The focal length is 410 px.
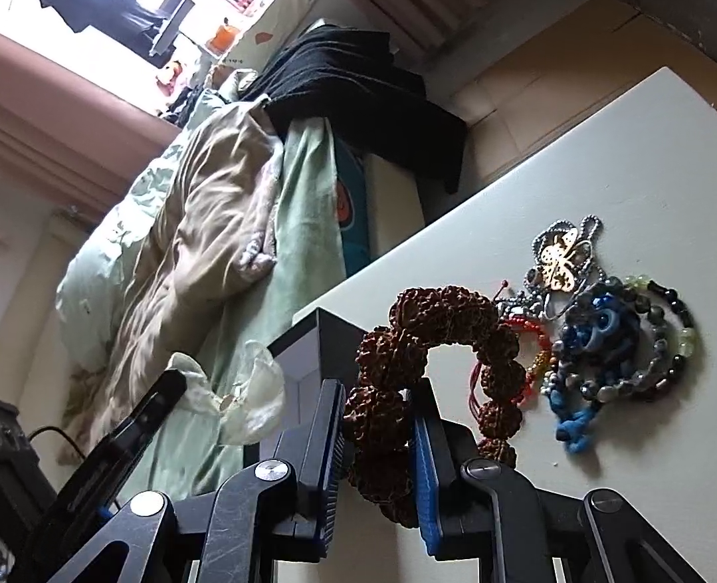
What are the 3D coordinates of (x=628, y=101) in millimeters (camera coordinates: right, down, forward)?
(192, -137, 224)

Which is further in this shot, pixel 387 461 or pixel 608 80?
pixel 608 80

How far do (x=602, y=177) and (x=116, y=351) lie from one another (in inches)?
54.98

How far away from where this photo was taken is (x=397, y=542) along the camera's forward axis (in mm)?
234

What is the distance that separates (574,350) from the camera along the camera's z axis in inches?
7.41

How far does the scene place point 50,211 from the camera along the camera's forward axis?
2074 millimetres

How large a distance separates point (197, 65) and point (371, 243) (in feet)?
6.596

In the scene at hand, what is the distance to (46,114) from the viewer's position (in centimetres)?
147.2

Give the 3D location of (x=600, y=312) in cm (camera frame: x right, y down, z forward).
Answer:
(12.2, 1.1, 18.1)

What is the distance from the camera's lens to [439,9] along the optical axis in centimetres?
125.2

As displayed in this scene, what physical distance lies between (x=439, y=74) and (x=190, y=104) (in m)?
1.171

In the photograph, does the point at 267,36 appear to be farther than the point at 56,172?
No

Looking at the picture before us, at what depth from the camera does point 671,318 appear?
16.4cm

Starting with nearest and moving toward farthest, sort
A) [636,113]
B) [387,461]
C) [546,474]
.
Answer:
[387,461], [546,474], [636,113]

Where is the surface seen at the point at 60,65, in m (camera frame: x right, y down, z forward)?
(-1.462, -1.087, 1.364)

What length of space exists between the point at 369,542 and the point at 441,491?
22.3cm

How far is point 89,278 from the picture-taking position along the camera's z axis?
3.980ft

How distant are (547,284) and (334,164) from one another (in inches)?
21.95

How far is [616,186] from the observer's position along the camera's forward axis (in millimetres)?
217

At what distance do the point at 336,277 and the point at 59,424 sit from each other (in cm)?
184.4

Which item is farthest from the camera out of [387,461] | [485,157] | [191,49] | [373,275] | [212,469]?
[191,49]

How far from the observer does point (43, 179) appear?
1797 mm

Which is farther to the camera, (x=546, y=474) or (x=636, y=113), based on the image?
(x=636, y=113)
